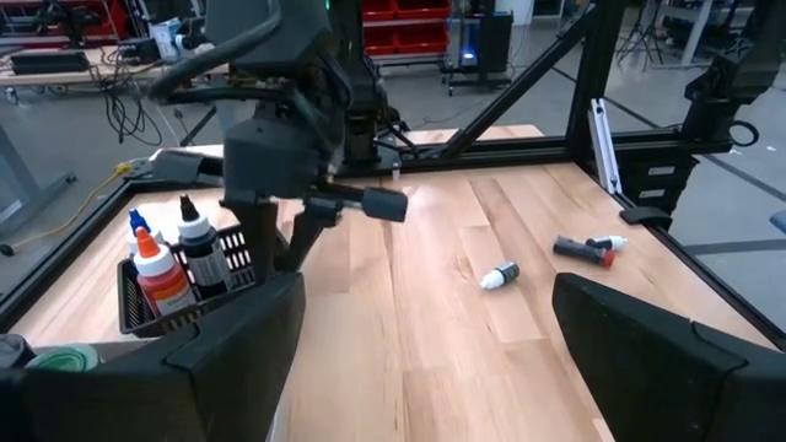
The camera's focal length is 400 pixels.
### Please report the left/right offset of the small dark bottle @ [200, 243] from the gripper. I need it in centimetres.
left by 19.2

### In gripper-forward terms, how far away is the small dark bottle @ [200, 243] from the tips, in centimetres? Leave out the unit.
24.1

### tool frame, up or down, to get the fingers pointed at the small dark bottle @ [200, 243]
down

